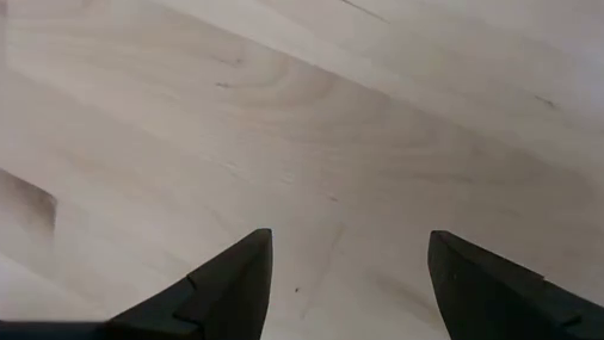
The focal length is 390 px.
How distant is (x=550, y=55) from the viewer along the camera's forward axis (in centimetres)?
10.5

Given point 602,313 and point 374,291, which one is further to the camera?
point 374,291

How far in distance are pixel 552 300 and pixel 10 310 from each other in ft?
0.824

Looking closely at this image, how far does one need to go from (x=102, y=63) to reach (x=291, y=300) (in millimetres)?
116

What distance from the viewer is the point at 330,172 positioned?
0.134 meters

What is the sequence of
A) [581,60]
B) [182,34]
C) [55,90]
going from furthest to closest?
[55,90], [182,34], [581,60]

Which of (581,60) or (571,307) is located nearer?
(571,307)

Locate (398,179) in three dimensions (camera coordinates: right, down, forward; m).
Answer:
(0.032, 0.003, 0.127)

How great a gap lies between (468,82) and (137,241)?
0.144m

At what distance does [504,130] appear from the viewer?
11.3cm

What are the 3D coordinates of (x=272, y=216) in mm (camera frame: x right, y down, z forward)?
(-11, 17, 145)

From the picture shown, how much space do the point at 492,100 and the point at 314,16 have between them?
60mm

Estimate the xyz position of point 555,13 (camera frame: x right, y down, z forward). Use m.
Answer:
(0.069, -0.042, 0.102)

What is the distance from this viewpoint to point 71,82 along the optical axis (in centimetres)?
15.5

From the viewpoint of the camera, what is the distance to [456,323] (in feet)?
0.287

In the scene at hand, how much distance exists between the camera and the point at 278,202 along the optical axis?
0.468ft

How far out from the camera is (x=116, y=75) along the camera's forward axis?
14.8 centimetres

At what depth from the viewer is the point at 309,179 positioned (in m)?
0.137

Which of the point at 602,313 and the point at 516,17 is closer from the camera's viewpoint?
the point at 602,313

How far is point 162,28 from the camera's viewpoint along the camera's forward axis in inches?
5.40

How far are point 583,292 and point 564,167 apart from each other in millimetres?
43

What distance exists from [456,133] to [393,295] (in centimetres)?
6.3

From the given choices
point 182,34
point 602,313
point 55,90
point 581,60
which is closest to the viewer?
point 602,313
